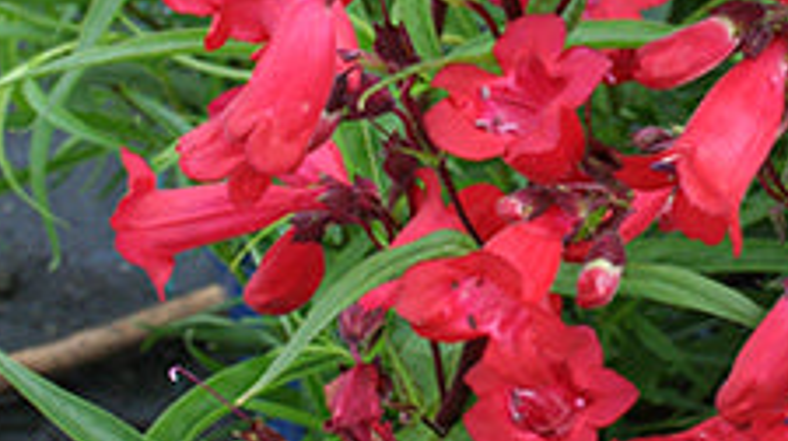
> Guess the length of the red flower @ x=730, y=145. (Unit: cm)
Approximately 4.9 cm
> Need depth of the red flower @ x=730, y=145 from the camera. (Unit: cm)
Approximately 68.1 cm
